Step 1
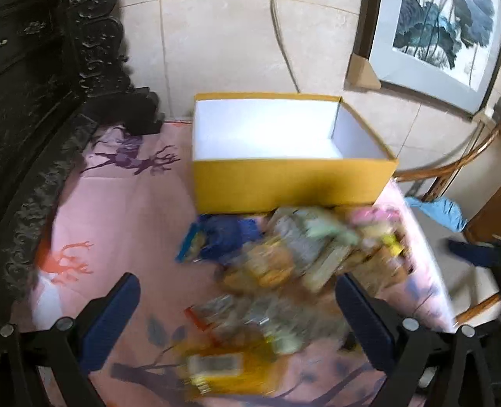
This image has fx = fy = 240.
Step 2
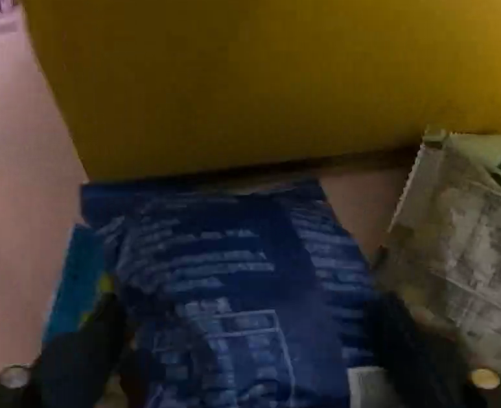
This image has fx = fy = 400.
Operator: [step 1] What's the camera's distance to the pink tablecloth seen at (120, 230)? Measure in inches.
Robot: about 13.7 in
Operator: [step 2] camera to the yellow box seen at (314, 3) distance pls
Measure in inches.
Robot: about 2.9 in
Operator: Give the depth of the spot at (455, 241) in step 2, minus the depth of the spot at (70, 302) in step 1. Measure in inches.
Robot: -5.6 in
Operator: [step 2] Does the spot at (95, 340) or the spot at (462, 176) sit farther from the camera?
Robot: the spot at (462, 176)
